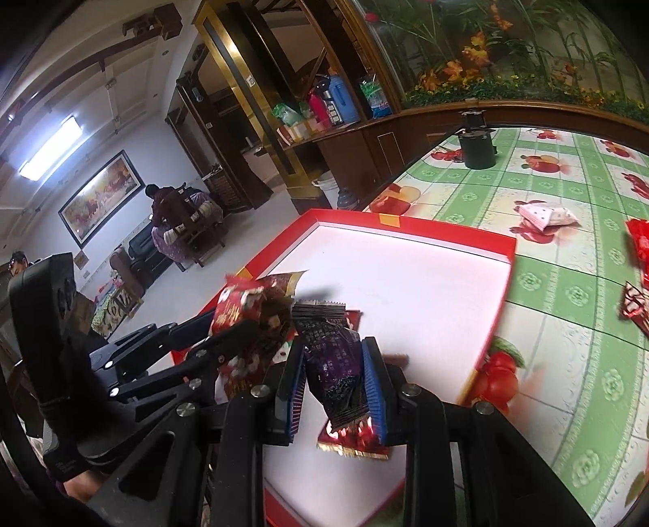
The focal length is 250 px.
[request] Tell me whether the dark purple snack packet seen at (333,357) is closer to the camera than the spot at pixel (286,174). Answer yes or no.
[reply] yes
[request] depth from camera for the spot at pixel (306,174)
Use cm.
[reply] 204
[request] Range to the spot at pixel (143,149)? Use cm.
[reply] 315
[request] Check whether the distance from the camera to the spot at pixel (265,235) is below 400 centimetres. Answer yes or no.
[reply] yes
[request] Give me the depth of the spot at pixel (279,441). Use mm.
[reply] 64
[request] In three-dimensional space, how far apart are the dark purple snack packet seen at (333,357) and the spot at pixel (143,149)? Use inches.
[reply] 204
